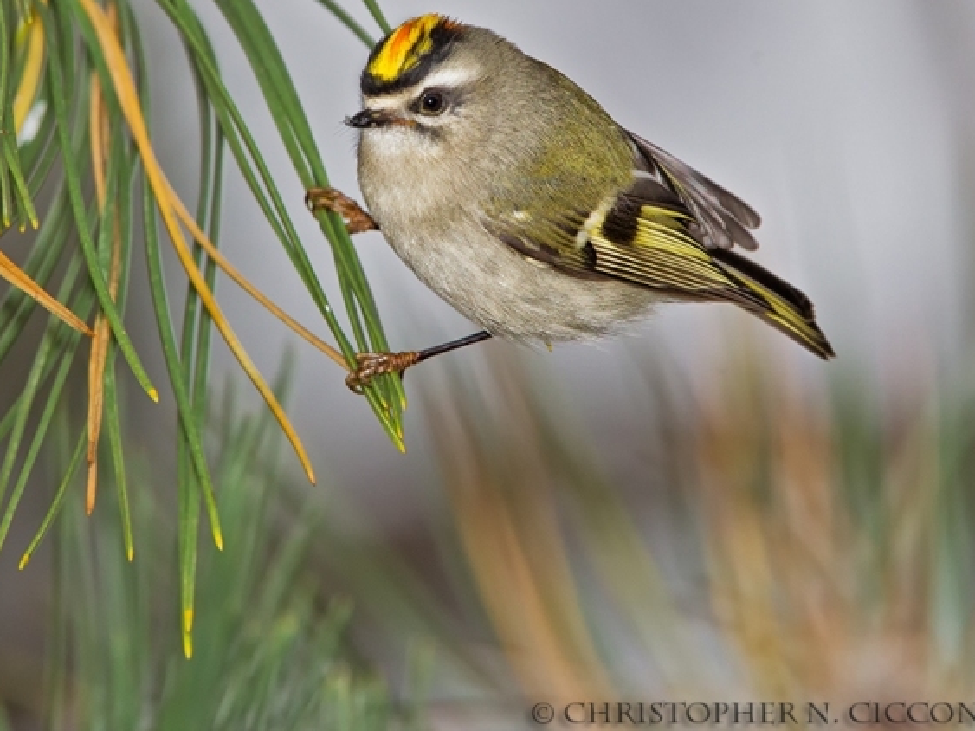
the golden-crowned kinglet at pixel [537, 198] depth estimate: 330 mm
